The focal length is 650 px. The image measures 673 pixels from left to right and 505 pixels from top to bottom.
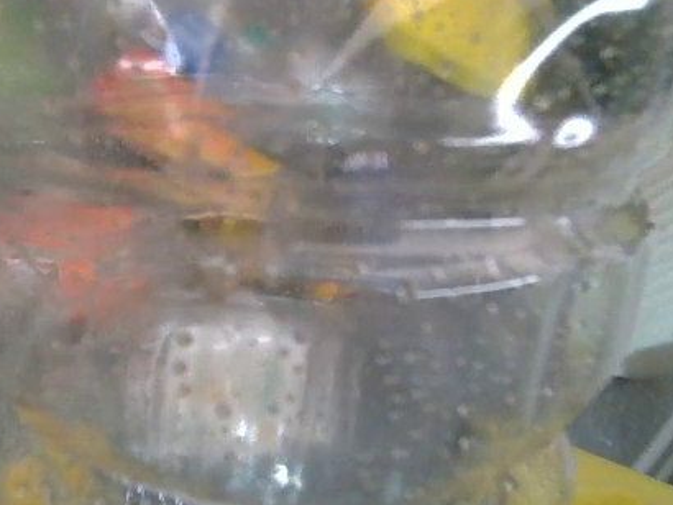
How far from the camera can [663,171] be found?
49.3cm

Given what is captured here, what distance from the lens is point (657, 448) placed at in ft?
1.967

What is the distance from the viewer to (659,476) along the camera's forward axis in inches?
22.89

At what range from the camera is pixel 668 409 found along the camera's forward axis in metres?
0.640

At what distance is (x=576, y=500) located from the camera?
0.074 m

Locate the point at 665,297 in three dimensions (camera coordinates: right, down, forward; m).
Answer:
(0.245, 0.033, 0.519)

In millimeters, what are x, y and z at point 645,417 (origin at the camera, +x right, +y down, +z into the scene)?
(269, 144, 611)

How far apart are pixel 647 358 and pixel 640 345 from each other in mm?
24

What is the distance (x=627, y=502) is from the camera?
0.237 ft

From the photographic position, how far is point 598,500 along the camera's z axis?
0.074 meters

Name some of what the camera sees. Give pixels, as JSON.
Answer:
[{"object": "bottle", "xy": [297, 235]}]

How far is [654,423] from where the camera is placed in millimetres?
614
